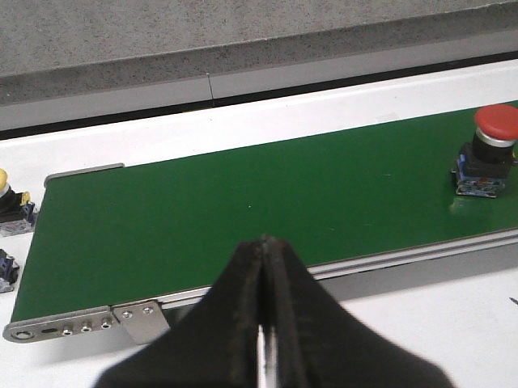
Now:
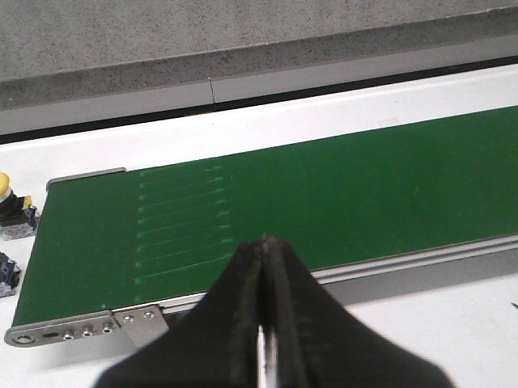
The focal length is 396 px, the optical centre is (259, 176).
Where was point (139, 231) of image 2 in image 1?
[138, 227]
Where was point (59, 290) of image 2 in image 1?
[57, 286]
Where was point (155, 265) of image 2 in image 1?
[154, 261]
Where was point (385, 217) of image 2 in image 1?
[384, 213]
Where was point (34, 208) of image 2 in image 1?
[32, 204]
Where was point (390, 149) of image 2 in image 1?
[389, 144]
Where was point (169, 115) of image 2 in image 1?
[167, 111]
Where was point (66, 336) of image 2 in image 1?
[65, 332]
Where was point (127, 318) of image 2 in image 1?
[126, 314]
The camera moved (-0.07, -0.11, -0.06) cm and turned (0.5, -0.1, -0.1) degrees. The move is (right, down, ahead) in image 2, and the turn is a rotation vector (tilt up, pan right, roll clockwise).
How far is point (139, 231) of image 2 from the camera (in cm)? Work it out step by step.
Same point in image 1: (138, 227)
Lens distortion: small
Corrected for the turn = (138, 227) rotated by (-0.5, 0.1, 0.1) degrees = (139, 230)
Shift in y = 230 - 231 = -1 px, too small to triangulate
Depth by eye ~ 35.2 cm
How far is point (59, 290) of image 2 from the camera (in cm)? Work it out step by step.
Same point in image 1: (57, 286)
Lens distortion: small
Corrected for the turn = (57, 286) rotated by (-0.5, 0.1, 0.1) degrees = (57, 289)
Shift in x = 57 - 59 = -2 px, too small to triangulate
Depth by eye ~ 31.7 cm
